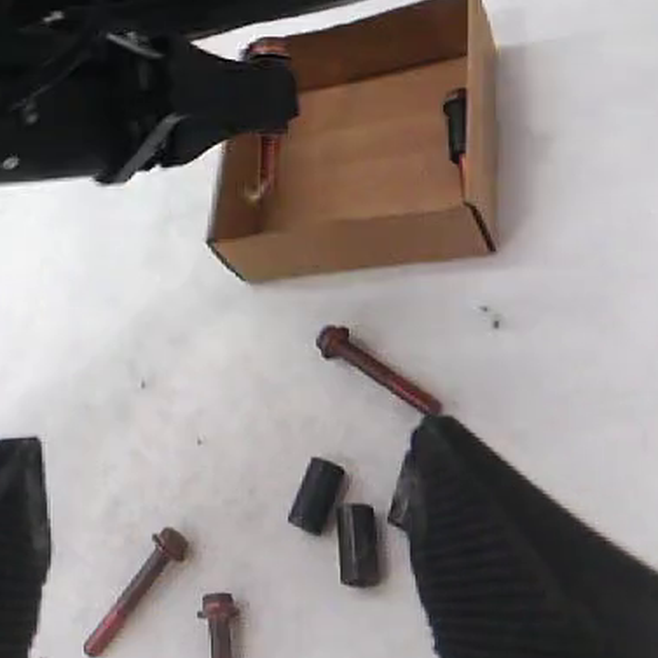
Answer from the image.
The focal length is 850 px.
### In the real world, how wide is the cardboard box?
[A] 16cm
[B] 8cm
[A]

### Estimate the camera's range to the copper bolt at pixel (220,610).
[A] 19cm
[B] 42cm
[B]

